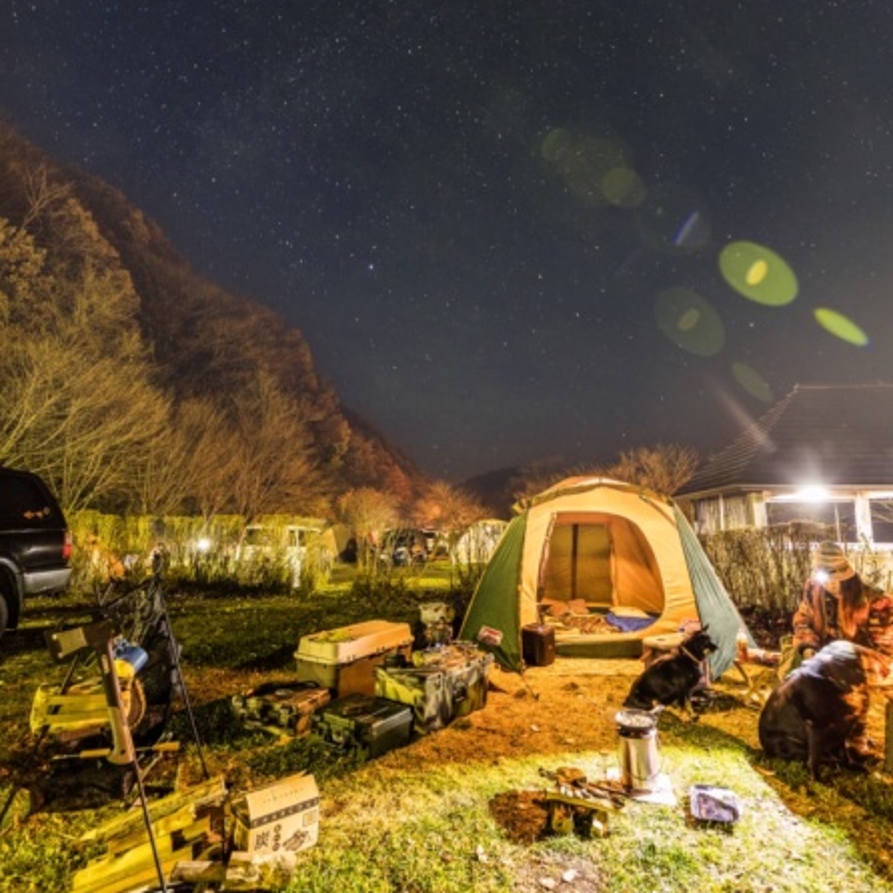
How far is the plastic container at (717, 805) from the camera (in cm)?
349.6
